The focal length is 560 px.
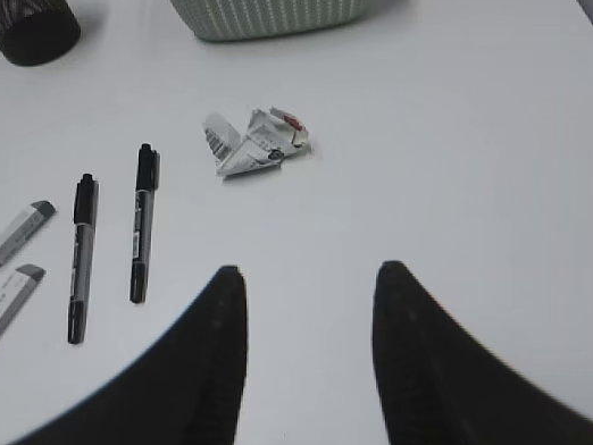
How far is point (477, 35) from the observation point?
485 mm

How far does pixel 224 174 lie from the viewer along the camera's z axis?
429mm

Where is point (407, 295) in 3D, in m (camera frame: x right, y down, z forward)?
(0.020, 0.013, 0.102)

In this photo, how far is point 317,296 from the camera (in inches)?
14.54

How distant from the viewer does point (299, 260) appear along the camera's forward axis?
38.5 centimetres

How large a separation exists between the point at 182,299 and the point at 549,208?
0.26m

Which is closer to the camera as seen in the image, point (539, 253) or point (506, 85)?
point (539, 253)

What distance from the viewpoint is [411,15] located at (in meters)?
0.51

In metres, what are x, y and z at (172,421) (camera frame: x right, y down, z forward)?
(-0.015, 0.023, 0.068)

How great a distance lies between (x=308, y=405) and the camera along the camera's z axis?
1.099 ft

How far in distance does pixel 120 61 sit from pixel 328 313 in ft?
1.06

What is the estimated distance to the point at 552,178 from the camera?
1.295 feet

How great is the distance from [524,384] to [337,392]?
27.1cm

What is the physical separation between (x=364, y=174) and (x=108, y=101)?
0.796 feet

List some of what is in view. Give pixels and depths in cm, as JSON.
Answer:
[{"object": "waste paper", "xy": [252, 142], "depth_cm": 43.1}, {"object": "pen holder", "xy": [18, 3], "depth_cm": 49.4}, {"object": "white desk", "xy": [497, 168], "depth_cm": 40.5}]

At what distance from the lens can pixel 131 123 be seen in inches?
18.87

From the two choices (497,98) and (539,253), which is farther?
(497,98)

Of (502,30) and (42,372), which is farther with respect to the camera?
(502,30)
